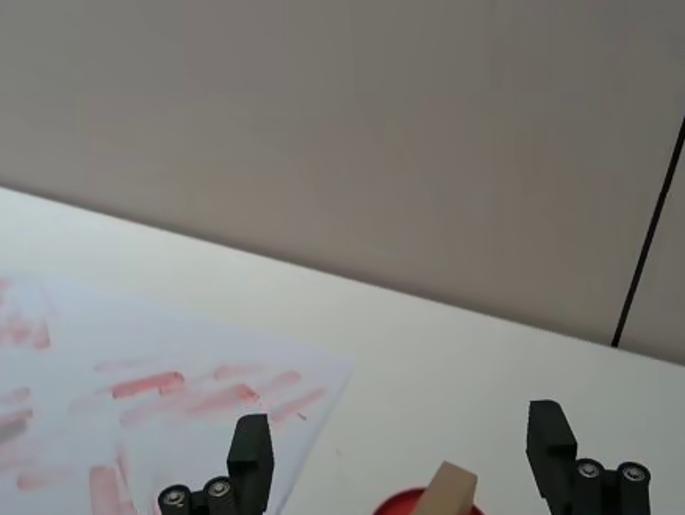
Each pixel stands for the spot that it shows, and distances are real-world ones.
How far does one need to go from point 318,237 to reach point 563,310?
0.672 ft

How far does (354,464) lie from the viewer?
0.344 m

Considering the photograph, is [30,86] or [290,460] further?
[30,86]

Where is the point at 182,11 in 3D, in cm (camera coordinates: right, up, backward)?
(-11.2, 17.3, -44.4)

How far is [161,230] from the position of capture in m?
0.558

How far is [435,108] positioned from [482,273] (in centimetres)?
13.4

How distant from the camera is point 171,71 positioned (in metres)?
0.474

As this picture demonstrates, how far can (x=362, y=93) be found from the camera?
0.431m

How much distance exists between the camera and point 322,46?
0.421 metres

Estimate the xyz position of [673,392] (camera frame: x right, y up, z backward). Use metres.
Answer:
(0.223, -0.091, -0.396)

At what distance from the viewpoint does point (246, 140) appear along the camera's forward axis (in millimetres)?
486

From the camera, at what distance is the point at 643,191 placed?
0.404 m

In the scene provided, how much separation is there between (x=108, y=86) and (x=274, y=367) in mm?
269

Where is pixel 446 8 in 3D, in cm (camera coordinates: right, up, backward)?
(6.5, 15.4, -37.9)

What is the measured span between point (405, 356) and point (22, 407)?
0.233 m

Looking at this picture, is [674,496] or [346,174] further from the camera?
[346,174]

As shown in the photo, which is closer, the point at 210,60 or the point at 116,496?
the point at 116,496

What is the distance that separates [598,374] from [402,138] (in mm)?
215

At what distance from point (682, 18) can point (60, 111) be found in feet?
1.544

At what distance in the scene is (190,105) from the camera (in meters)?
0.485

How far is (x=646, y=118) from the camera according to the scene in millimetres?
376
